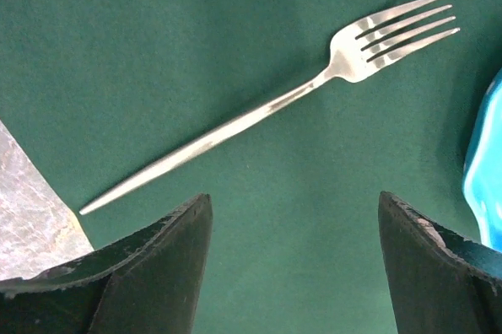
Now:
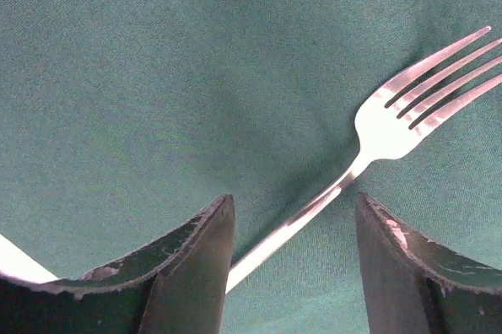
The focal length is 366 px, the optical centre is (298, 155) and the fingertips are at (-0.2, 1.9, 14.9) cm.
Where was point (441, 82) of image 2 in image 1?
[400, 29]
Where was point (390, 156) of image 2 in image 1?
[346, 78]
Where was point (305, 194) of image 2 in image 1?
[278, 89]
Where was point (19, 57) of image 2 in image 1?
out of view
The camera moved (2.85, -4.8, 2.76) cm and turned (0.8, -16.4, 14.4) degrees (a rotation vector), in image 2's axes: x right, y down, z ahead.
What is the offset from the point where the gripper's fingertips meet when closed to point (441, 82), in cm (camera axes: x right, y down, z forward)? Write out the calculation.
Match in image 1: (400, 29)
Lens distortion: small
Without the rotation = (400, 29) rotated by (-0.8, 16.4, -14.4) degrees = (484, -18)
Parallax in y = -18 - 82 = -100 px
Pixels from centre = -18 - 155 = -173 px
Depth = (focal length * move down - pixels from centre * move ahead) / parallax = (366 * (-4.8) - (-173) * 2.76) / (-100) = (-1756.8 - (-477.48)) / (-100) = -1279.32 / (-100) = 12.8 cm
Right of the camera = (x - centre x) * depth / focal length = (441 - 298) * 12.8 / 366 = 5.0 cm
Down from the camera = (y - centre y) * depth / focal length = (82 - 155) * 12.8 / 366 = -2.6 cm
From the fingertips = (right, down, depth) - fingertips = (5.0, -2.6, 12.8) - (-0.2, 1.9, 14.9) = (5.2, -4.5, -2.1) cm
Between the fingers? no
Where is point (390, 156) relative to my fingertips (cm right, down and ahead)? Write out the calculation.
Match in image 1: (346, 78)
Lens distortion: small
Without the rotation = (346, 78) rotated by (-0.8, 16.4, -14.4) degrees = (436, 54)
Parallax in y = 54 - 156 = -102 px
Pixels from centre = 54 - 155 = -101 px
Depth = (focal length * move down - pixels from centre * move ahead) / parallax = (366 * (-4.8) - (-101) * 2.76) / (-102) = (-1756.8 - (-278.76)) / (-102) = -1478.04 / (-102) = 14.5 cm
Right of the camera = (x - centre x) * depth / focal length = (390 - 298) * 14.5 / 366 = 3.6 cm
Down from the camera = (y - centre y) * depth / focal length = (156 - 155) * 14.5 / 366 = 0.0 cm
From the fingertips = (right, down, depth) - fingertips = (3.6, 0.0, 14.5) - (-0.2, 1.9, 14.9) = (3.8, -1.9, -0.4) cm
Between the fingers? maybe
